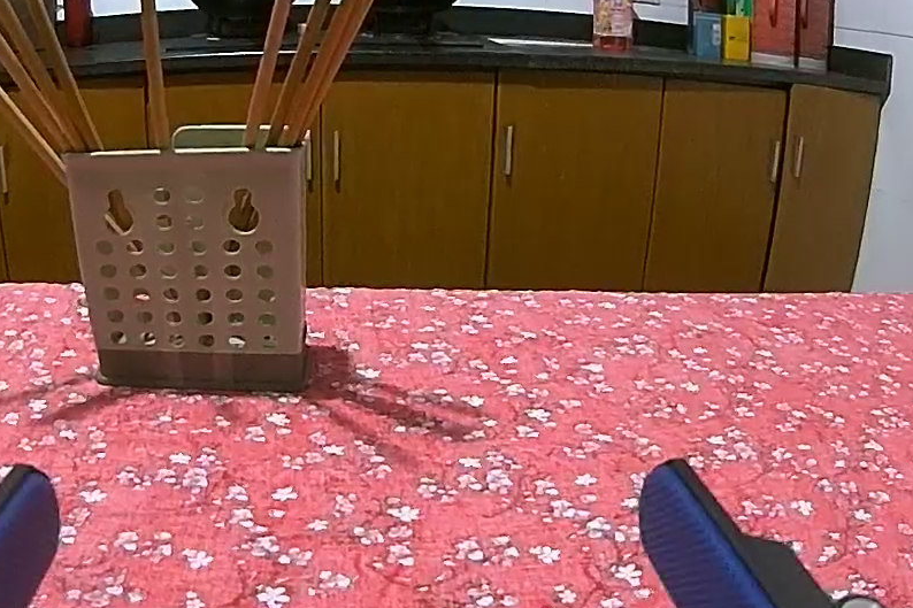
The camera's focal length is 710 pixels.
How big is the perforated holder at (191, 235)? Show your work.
Physical size ≈ 15.7 cm
Edges: (185, 128), (187, 389)
Size in the image = sqrt((187 - 185)^2 + (389 - 128)^2) = 261 px
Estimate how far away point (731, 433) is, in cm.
35.7
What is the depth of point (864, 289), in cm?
167.6
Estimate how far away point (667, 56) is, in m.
1.59
